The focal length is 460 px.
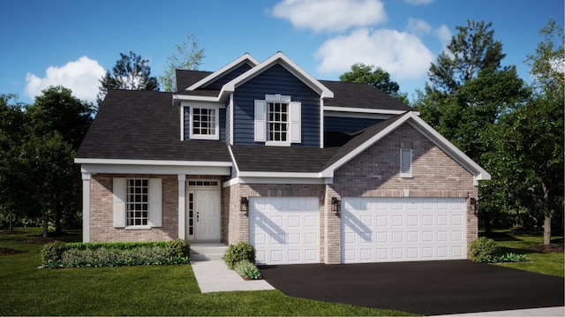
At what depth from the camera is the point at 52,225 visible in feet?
117

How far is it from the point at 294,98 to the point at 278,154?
2.65 metres

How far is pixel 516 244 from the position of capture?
23.8 m

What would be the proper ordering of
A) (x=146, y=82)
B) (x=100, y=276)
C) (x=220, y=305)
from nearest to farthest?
(x=220, y=305) → (x=100, y=276) → (x=146, y=82)

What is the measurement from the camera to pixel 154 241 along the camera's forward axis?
17266 millimetres

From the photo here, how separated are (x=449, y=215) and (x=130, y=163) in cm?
1206

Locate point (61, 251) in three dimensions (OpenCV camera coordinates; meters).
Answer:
(-7.38, 3.10, 15.24)

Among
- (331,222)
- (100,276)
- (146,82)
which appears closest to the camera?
(100,276)

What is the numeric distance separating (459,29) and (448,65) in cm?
384

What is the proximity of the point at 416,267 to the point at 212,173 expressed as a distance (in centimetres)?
830

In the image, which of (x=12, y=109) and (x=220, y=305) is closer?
(x=220, y=305)

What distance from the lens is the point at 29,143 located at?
25.9 meters

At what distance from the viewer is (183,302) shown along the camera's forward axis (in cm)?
993

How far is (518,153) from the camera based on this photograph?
21844 millimetres

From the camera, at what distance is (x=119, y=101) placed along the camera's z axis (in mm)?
21688

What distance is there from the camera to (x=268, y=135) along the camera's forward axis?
18.2 m

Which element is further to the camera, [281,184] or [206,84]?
[206,84]

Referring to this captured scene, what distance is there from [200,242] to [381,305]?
1065 centimetres

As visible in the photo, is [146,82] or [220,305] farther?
[146,82]

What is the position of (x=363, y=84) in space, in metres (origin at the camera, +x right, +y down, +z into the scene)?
(4.64, -4.26, 26.20)

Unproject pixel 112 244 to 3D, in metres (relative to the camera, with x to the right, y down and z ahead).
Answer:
(-5.86, 2.95, 15.75)

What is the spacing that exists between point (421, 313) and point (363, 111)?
13366mm

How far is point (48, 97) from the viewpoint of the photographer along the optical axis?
3272cm
